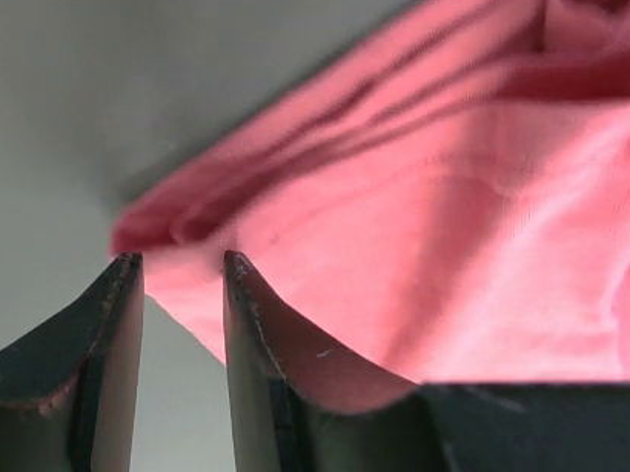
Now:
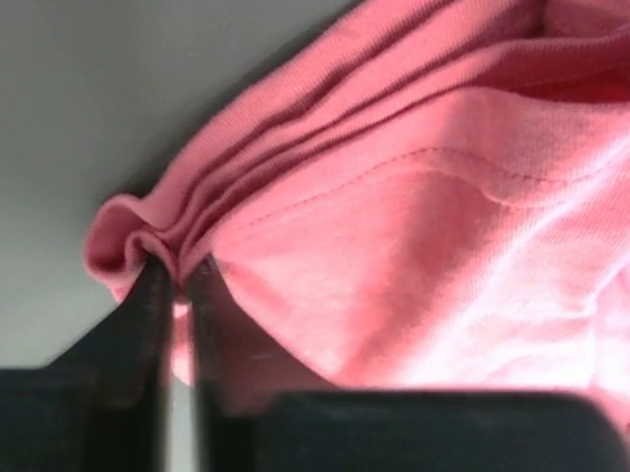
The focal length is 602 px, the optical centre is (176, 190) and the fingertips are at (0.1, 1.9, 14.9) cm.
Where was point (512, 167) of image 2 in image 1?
[513, 162]
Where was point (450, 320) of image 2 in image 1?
[470, 310]
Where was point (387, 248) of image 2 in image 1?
[417, 247]
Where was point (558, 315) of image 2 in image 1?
[572, 308]
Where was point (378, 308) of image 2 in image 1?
[408, 305]
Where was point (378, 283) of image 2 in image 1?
[408, 281]
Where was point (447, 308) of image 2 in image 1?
[466, 297]
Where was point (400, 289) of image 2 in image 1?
[426, 285]
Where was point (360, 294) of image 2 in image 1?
[392, 293]
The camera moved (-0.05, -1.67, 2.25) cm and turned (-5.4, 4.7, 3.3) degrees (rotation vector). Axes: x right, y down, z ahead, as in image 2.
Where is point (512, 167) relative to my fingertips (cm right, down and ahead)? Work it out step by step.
In image 1: (513, 162)
Lens distortion: small
With the camera's turn undone = (513, 162) rotated by (5.4, -4.7, -3.3) degrees = (450, 90)
Disparity in y = 90 - 167 = -77 px
Pixels from centre = 90 - 190 = -100 px
Depth = (focal length × move down - pixels from centre × move ahead) / disparity = (602 × (-1.67) - (-100) × 2.25) / (-77) = (-1005.34 - (-225)) / (-77) = -780.34 / (-77) = 10.1 cm
Right of the camera = (x - centre x) × depth / focal length = (512 - 176) × 10.1 / 602 = 5.6 cm
Down from the camera = (y - centre y) × depth / focal length = (167 - 190) × 10.1 / 602 = -0.4 cm
From the fingertips = (right, down, depth) - fingertips = (5.6, -0.4, 10.1) - (0.1, 1.9, 14.9) = (5.5, -2.3, -4.8) cm
Between the fingers? no
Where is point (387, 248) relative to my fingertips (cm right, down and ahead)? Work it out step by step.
In image 1: (417, 247)
Lens distortion: small
With the camera's turn undone = (417, 247) rotated by (5.4, -4.7, -3.3) degrees = (362, 177)
Disparity in y = 177 - 248 = -71 px
Pixels from centre = 177 - 190 = -13 px
Depth = (focal length × move down - pixels from centre × move ahead) / disparity = (602 × (-1.67) - (-13) × 2.25) / (-71) = (-1005.34 - (-29.25)) / (-71) = -976.09 / (-71) = 13.7 cm
Right of the camera = (x - centre x) × depth / focal length = (387 - 176) × 13.7 / 602 = 4.8 cm
Down from the camera = (y - centre y) × depth / focal length = (248 - 190) × 13.7 / 602 = 1.3 cm
From the fingertips = (right, down, depth) - fingertips = (4.8, 1.3, 13.7) - (0.1, 1.9, 14.9) = (4.7, -0.6, -1.2) cm
Between the fingers? maybe
